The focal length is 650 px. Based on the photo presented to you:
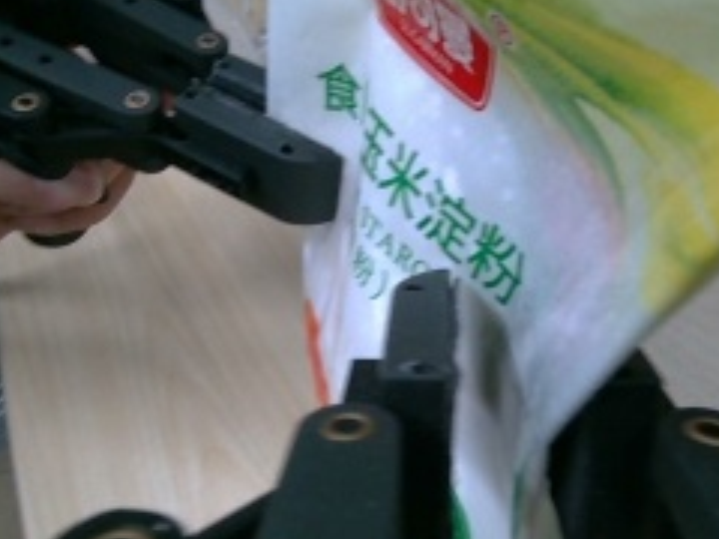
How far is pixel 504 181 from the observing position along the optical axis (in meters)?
0.090

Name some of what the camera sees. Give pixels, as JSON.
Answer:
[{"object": "bag", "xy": [573, 142]}]

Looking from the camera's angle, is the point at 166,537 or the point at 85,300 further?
the point at 85,300

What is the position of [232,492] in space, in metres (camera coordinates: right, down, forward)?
(-0.041, 0.074, 0.220)

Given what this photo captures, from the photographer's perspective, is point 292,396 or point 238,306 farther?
point 238,306

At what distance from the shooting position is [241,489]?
0.722 ft

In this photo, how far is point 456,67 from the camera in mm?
97

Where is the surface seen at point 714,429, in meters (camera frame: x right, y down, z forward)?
(0.037, 0.017, 0.065)

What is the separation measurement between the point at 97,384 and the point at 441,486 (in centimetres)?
23.9

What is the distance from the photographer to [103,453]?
0.831ft

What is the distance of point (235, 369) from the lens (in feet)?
0.841

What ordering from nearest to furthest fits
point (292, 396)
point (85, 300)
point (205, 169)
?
point (205, 169), point (292, 396), point (85, 300)

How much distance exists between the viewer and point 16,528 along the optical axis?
0.348m

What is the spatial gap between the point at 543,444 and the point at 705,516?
24mm

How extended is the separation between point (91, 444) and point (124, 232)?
0.126m

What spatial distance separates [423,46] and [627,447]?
68mm

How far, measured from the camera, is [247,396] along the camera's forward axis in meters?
0.245

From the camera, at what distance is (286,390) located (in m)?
0.241
